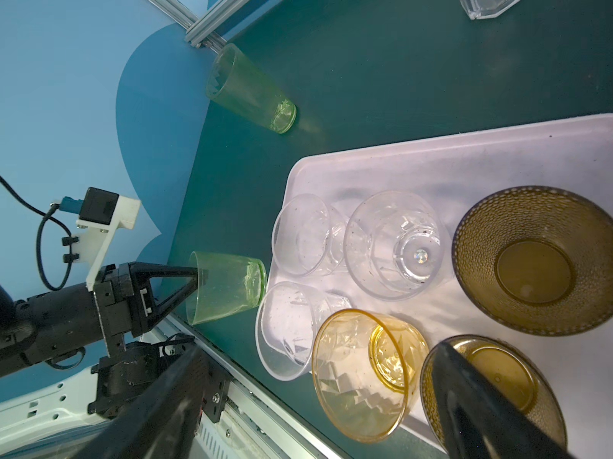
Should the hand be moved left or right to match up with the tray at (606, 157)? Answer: I'd say right.
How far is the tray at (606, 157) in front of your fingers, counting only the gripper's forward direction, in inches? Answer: 6 in ahead.
